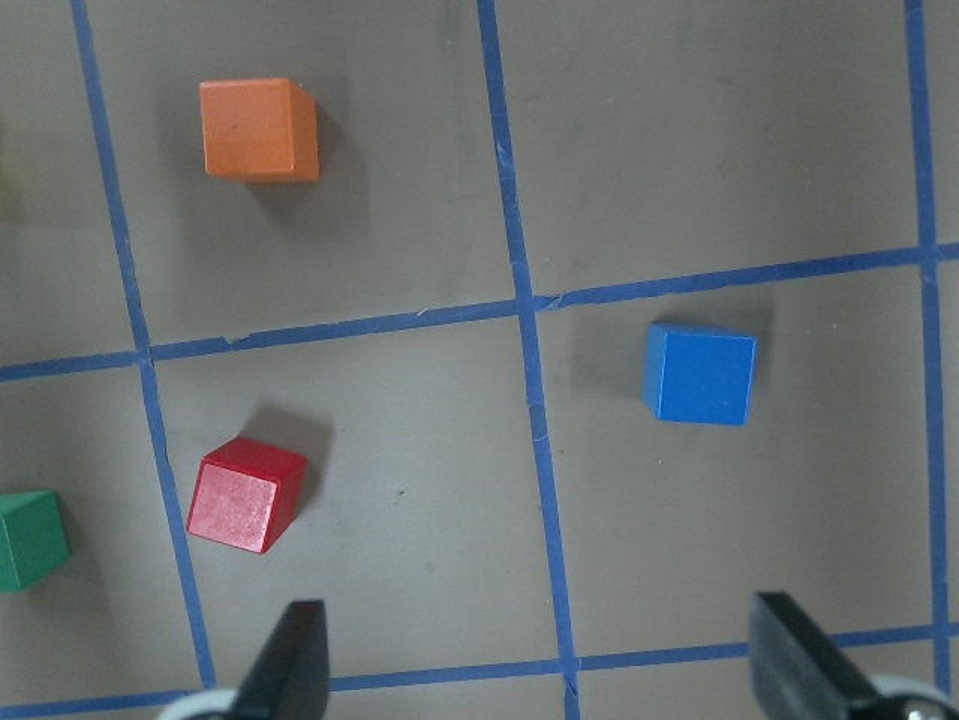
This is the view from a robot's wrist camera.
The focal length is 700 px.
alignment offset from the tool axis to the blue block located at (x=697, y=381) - right 10 cm / up 2 cm
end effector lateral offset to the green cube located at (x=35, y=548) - left 30 cm
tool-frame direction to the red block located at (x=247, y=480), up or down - down
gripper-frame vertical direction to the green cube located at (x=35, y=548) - down
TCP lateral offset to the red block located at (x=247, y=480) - left 15 cm
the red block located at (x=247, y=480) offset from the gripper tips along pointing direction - 24 cm
